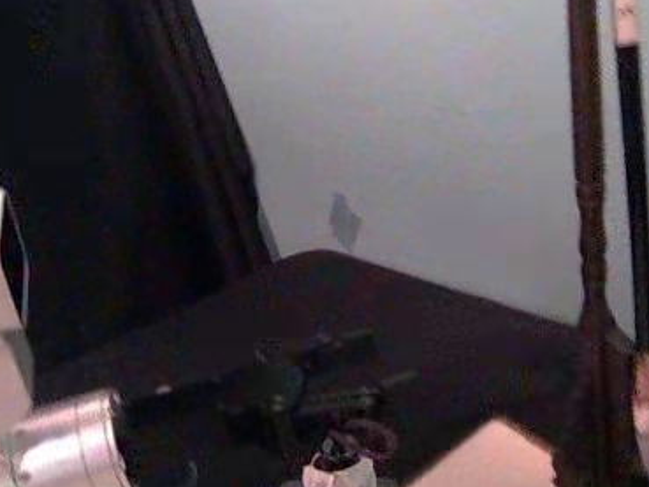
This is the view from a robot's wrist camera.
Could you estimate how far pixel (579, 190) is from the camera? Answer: 31.6 centimeters
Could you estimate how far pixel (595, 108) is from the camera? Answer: 29.5 centimeters
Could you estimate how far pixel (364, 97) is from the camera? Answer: 70.5 centimeters
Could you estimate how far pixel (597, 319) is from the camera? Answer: 33.6 centimeters
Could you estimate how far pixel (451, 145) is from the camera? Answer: 63.4 centimeters
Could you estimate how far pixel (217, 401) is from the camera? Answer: 35.1 centimeters
